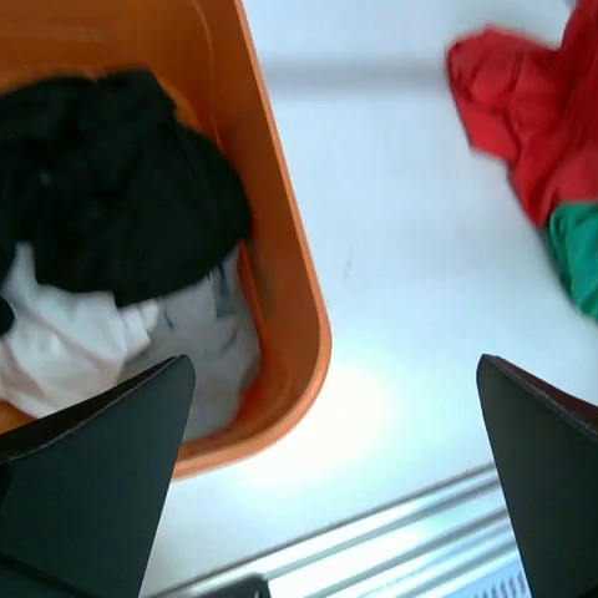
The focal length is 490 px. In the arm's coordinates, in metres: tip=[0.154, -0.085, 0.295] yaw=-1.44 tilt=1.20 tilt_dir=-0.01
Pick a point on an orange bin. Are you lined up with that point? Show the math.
Orange bin: pixel (288, 249)
Going straight down, the gripper lands at: (227, 417)
Offset right in the picture ≈ 0.022 m
Offset up in the picture ≈ 0.105 m
Picture right, in the arm's axes = (cos(yaw), sin(yaw)) = (cos(-1.44), sin(-1.44)) = (0.130, -0.991)
Picture up, in the arm's axes = (-sin(yaw), cos(yaw)) = (0.991, 0.130)
Move = offset right × picture right + offset up × picture up = 0.022 × (0.130, -0.991) + 0.105 × (0.991, 0.130) = (0.107, -0.008) m
New position = tip + move = (0.154, -0.085) + (0.107, -0.008) = (0.261, -0.093) m
Length of the move = √(0.107² + (-0.008)²) = 0.107 m
Lined up (within 0.02 m)? 0.107 ≥ 0.02, so no
